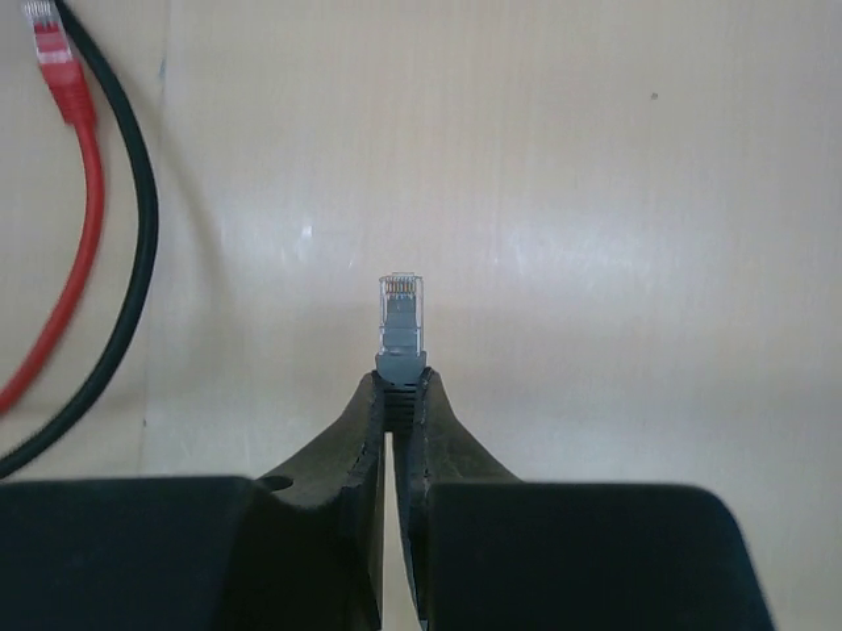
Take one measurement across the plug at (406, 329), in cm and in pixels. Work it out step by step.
True size: about 1.1 cm
Edges: (379, 329), (422, 329)
Apparent size = 422 - 379 = 43 px
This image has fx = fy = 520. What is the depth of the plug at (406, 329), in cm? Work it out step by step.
Distance from the camera = focal length * true size / apparent size = 520 * 1.1 / 43 = 13.3 cm
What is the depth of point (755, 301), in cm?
21.4
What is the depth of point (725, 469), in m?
0.214
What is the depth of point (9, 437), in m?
0.204
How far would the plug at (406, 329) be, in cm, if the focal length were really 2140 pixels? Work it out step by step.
Distance from the camera = focal length * true size / apparent size = 2140 * 1.1 / 43 = 54.7 cm
